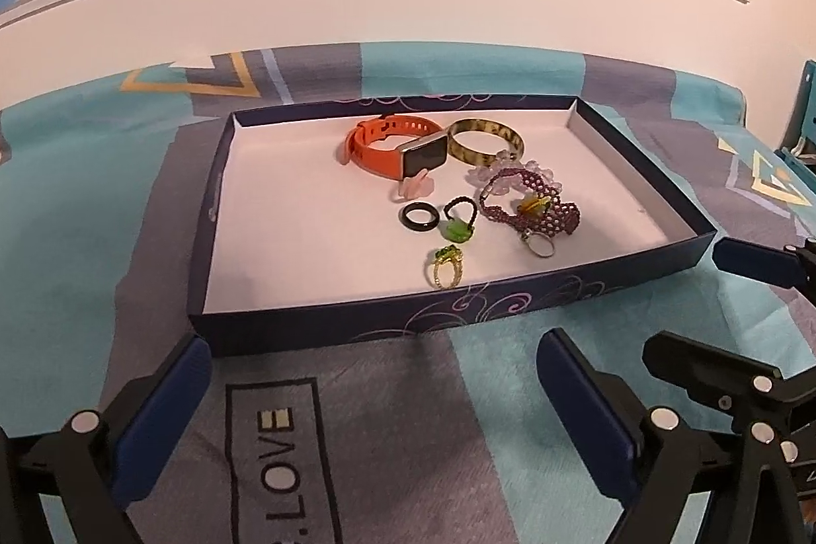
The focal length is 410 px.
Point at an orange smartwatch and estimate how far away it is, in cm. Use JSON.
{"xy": [426, 153], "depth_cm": 26.4}
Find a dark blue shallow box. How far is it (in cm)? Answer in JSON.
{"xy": [304, 257], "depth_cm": 21.5}
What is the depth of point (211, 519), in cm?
11.2
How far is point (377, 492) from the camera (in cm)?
12.6
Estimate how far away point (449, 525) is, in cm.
11.5
